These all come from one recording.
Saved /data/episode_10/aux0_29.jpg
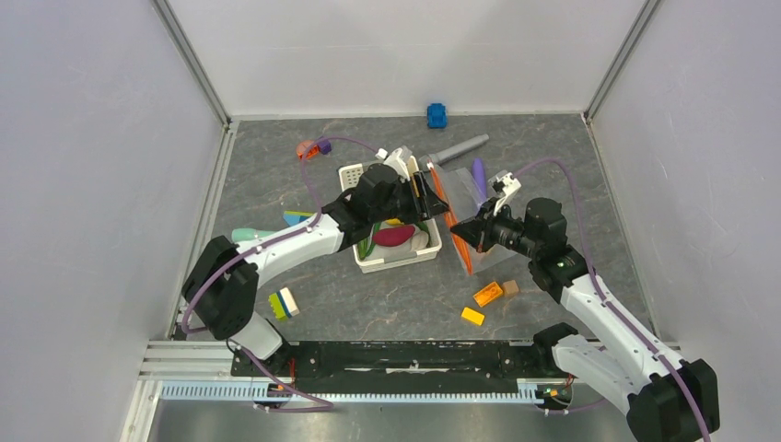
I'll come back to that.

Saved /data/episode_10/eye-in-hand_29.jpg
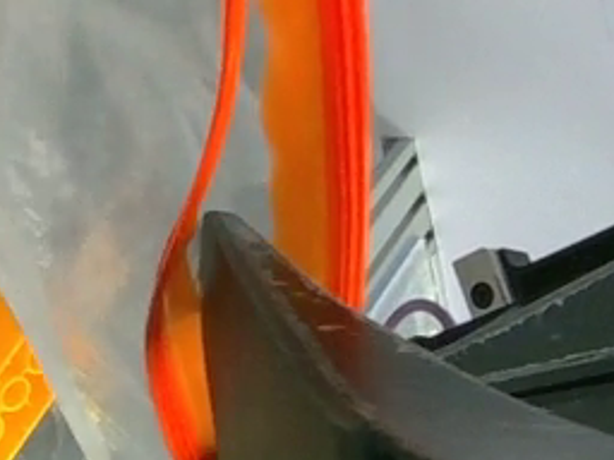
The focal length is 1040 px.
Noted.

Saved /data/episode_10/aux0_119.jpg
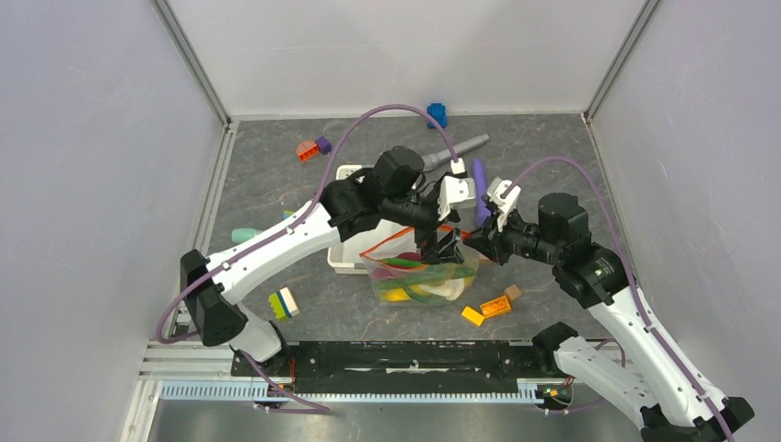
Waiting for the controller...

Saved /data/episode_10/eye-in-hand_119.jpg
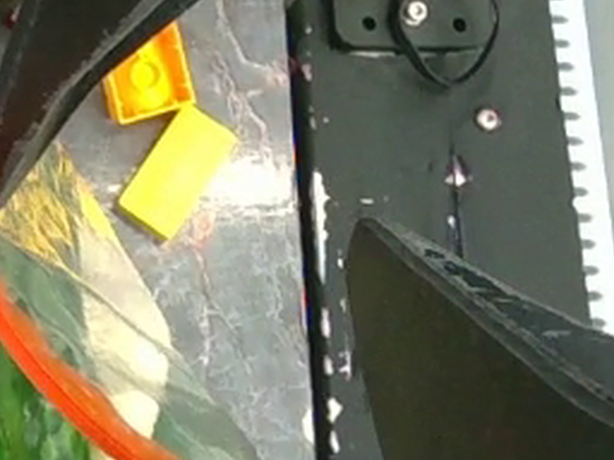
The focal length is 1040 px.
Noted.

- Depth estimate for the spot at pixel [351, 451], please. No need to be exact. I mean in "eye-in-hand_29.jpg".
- Roughly 77 mm.
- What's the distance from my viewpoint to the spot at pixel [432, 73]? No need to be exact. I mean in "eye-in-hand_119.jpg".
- Looks like 450 mm.
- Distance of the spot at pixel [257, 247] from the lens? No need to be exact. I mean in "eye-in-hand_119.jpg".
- 430 mm.
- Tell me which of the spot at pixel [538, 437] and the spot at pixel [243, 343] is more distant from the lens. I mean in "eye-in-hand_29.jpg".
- The spot at pixel [243, 343] sits farther back.
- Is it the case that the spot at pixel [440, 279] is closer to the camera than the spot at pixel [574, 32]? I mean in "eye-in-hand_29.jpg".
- No.
